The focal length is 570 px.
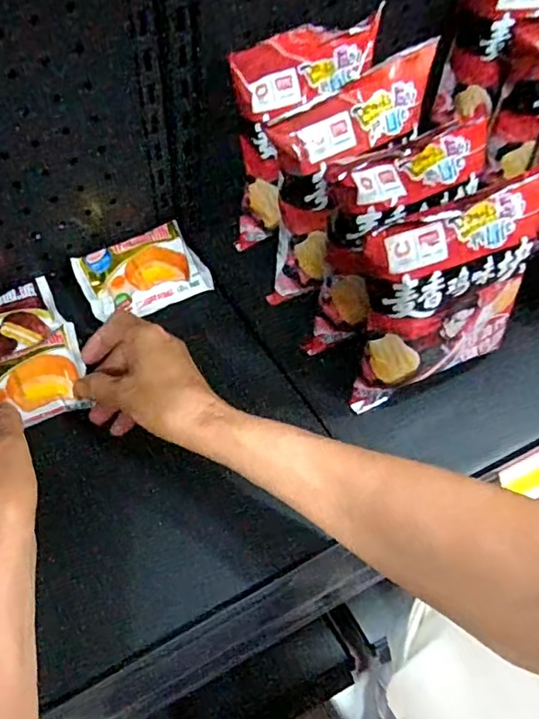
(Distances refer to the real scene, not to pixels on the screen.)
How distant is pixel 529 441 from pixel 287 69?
394mm

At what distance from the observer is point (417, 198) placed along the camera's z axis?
17.38 inches

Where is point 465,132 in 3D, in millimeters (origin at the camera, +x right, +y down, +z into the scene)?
(131, -149, 454)

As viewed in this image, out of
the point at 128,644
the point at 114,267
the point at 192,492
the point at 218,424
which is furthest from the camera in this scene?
the point at 114,267

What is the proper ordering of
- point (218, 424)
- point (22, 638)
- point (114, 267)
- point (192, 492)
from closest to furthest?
point (22, 638) < point (218, 424) < point (192, 492) < point (114, 267)

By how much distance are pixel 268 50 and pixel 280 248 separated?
0.144 metres

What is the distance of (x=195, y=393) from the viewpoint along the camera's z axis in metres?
0.388

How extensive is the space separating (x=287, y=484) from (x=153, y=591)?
185 mm

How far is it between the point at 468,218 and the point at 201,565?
326 millimetres

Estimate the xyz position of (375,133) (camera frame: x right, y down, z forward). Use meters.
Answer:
(0.074, -0.160, 0.476)

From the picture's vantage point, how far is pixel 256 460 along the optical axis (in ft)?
1.175

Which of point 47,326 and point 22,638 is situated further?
point 47,326

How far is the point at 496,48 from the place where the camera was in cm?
55.8

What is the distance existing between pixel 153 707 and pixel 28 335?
0.337 meters

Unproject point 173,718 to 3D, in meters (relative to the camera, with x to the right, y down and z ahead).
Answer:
(-0.111, 0.425, 0.597)

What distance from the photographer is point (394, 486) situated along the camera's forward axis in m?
0.326

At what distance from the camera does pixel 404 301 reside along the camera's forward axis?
1.364 feet

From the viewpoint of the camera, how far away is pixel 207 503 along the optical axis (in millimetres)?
482

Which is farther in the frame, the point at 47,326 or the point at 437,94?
the point at 437,94

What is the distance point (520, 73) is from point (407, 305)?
24.8 centimetres

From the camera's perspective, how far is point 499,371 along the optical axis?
1.938ft

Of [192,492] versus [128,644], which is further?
[192,492]

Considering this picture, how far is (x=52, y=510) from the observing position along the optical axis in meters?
0.432
